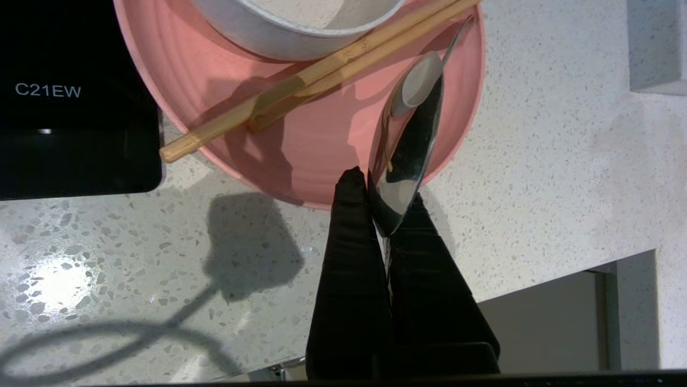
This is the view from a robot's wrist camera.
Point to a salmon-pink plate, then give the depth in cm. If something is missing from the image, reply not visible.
(300, 134), 20 cm
